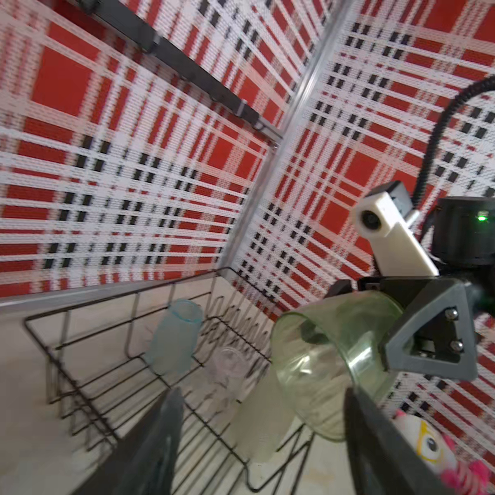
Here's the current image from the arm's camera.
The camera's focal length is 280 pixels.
Input: If you stood in front of the camera facing into its lens, which hand would be on the side of the dish rack at column 104, row 387: left or right?
A: right
B: left
Output: A: right
Input: With sorted(objs, key=lambda o: o.x), would the dish rack at column 104, row 387 appear after or before a detection at the image's centre column?
A: after
B: before
Output: B: before
